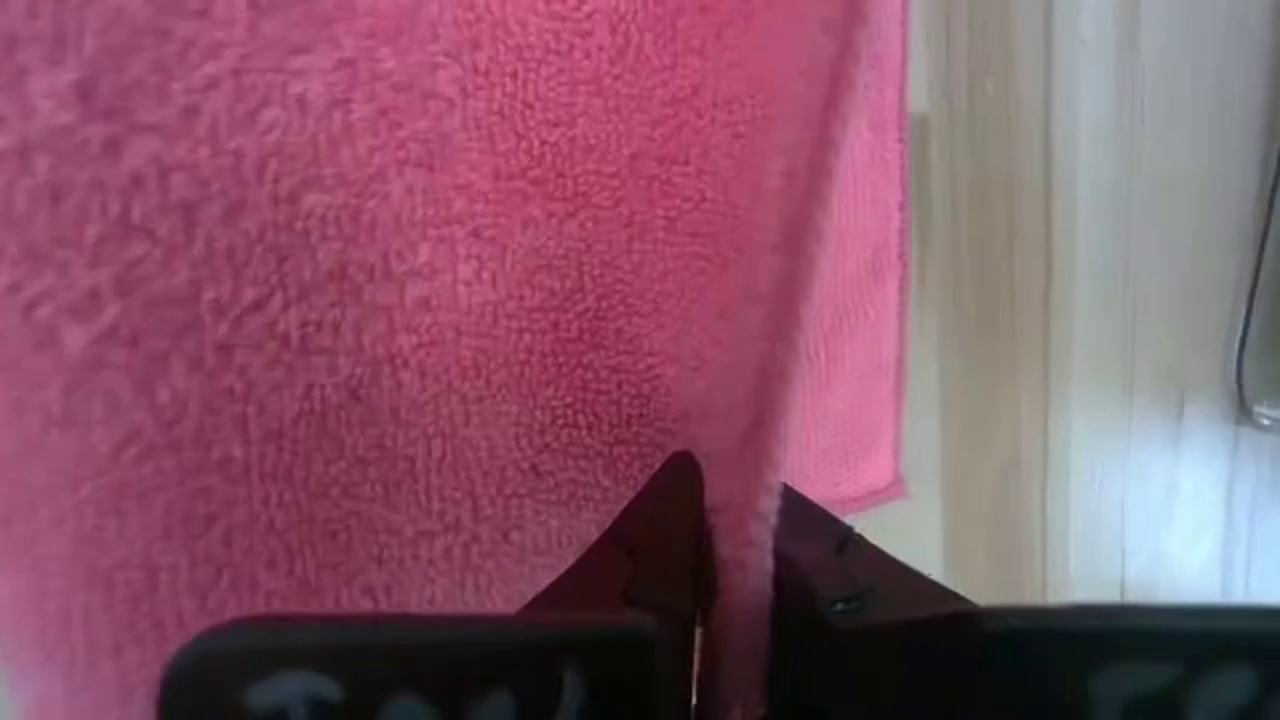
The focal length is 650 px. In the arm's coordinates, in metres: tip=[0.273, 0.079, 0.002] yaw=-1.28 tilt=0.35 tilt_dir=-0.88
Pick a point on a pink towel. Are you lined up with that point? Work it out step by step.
Pink towel: at (447, 253)
Spot straight below the gripper: (661, 430)
Offset right in the picture: about -0.039 m
Offset up in the picture: about 0.036 m
Picture right, in the arm's axes = (cos(yaw), sin(yaw)) = (cos(-1.28), sin(-1.28)) = (0.287, -0.958)
Picture up, in the arm's axes = (-sin(yaw), cos(yaw)) = (0.958, 0.287)
Move = offset right * picture right + offset up * picture up = -0.039 * (0.287, -0.958) + 0.036 * (0.958, 0.287) = (0.023, 0.048) m
New position = tip + move = (0.273, 0.079) + (0.023, 0.048) = (0.296, 0.127) m
Length of the move = sqrt(0.023^2 + 0.048^2) = 0.053 m
Lined up (within 0.02 m)? 0.053 >= 0.02, so no
